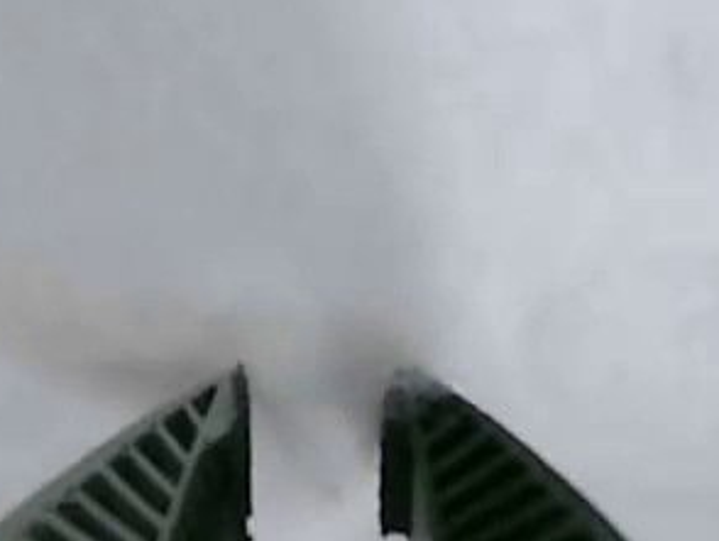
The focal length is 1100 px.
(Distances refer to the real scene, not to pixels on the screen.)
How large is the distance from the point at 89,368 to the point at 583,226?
2.34 inches

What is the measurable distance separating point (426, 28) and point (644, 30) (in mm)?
23

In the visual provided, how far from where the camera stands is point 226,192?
123mm

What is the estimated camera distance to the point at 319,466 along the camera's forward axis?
136 millimetres

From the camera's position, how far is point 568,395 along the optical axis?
0.135 meters

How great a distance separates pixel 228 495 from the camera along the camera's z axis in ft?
0.374

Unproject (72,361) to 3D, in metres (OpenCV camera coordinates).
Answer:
(-0.034, 0.011, 0.128)

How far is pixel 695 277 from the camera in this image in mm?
130

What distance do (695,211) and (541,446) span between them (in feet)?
0.112

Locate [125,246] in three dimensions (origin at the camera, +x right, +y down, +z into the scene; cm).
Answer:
(-2.7, -0.3, 12.5)

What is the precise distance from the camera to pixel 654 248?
5.06 inches

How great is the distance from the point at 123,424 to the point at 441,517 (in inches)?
1.72

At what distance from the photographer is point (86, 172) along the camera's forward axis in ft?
0.398

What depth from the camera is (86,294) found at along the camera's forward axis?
127 millimetres

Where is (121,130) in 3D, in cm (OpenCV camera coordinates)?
(-2.6, -1.5, 12.0)

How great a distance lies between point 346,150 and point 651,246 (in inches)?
1.46

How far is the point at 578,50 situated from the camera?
0.384 ft

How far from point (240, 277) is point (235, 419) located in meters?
0.017
